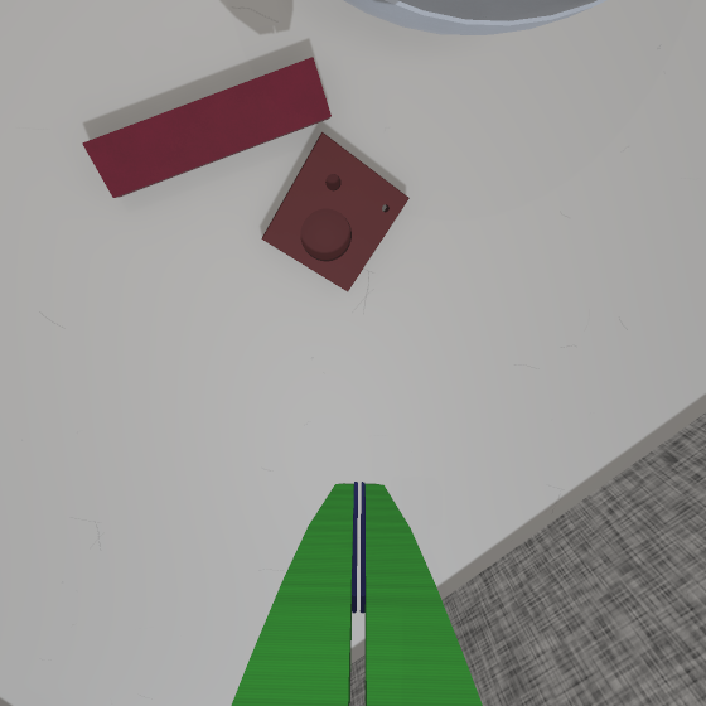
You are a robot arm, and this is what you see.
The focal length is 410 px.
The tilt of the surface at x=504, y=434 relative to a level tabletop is 0°.
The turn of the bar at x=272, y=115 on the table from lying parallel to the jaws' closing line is 19°.
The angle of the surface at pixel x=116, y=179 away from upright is 90°.
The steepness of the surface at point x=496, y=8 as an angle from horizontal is 57°.
